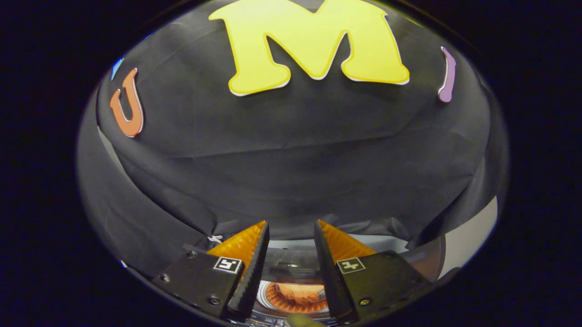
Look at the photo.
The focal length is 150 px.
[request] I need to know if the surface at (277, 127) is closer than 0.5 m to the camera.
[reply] yes
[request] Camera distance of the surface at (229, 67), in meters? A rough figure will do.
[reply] 0.21
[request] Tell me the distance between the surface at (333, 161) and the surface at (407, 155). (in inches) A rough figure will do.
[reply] 11
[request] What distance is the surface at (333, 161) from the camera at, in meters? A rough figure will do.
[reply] 0.41
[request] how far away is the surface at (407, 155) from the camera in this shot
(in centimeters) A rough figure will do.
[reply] 38
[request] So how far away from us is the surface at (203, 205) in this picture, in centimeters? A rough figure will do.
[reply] 64
